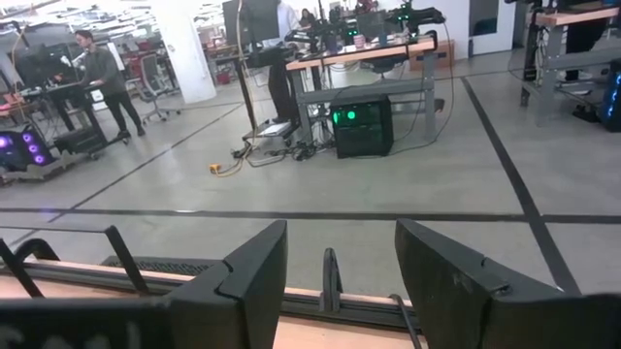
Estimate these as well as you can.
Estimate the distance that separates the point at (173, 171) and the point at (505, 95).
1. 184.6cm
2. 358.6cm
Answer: 2
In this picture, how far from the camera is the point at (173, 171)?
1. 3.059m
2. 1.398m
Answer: 1
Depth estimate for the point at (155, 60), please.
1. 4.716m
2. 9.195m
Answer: 1
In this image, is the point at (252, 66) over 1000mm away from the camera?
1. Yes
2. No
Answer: 1
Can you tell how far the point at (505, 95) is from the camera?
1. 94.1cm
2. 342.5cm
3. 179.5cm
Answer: 2
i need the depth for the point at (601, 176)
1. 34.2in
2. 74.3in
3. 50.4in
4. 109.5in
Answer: 2
